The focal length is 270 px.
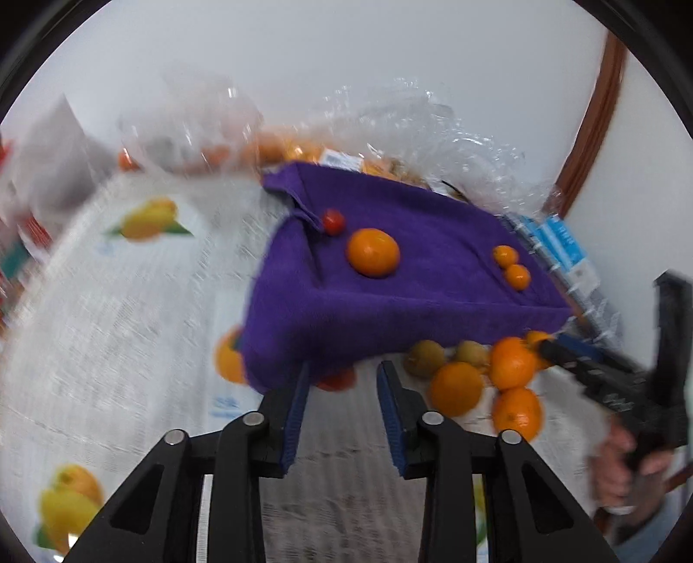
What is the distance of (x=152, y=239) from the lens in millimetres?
175

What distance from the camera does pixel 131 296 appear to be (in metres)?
0.136

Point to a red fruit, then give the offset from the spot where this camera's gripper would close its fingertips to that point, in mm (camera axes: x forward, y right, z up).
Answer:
(338, 380), offset (16, -1, -11)

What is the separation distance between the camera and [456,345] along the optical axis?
18.3 cm

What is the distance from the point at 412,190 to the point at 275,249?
0.234 m

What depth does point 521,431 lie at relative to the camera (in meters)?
0.124

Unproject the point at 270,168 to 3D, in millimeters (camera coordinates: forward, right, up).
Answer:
(323, -97, 180)

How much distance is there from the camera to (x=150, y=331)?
12.8 cm

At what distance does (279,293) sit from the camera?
0.133 meters

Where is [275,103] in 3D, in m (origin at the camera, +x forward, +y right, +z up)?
(0.328, -0.105, 0.312)

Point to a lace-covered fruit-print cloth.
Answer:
(130, 302)

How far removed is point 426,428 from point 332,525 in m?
0.073

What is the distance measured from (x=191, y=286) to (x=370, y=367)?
129mm

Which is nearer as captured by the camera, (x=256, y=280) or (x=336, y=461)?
(x=336, y=461)

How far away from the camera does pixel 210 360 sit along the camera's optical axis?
0.428 ft

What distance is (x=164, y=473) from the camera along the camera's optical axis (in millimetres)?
48

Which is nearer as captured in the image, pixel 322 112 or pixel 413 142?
pixel 322 112

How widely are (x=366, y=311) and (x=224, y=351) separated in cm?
8.2

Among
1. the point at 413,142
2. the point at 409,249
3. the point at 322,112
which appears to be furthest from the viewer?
the point at 413,142
